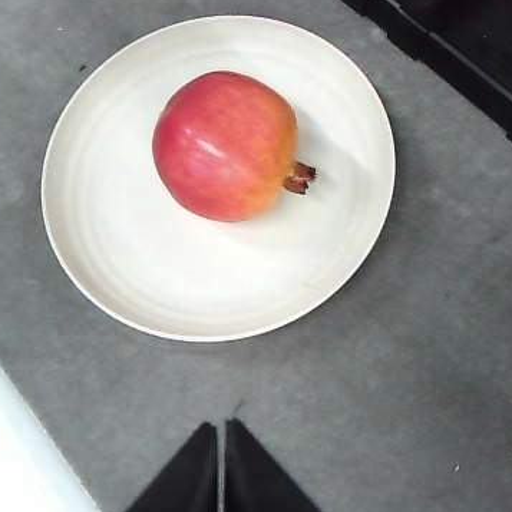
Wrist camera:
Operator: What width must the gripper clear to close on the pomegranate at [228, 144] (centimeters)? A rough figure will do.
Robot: 8 cm or so.
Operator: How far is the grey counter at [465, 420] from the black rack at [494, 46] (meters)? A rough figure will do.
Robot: That's roughly 0.22 m.
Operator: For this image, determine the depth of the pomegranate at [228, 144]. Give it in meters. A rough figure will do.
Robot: 0.31 m, roughly.
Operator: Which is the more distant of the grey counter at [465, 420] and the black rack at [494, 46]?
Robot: I'd go with the black rack.
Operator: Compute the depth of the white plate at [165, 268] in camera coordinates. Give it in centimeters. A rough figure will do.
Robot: The depth is 38 cm.
